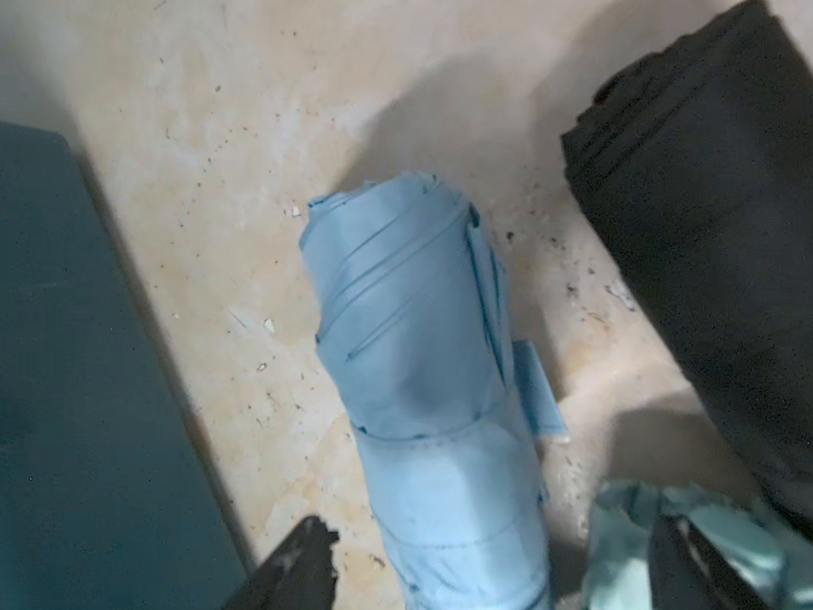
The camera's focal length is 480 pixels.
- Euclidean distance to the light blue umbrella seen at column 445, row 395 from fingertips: 0.034 meters
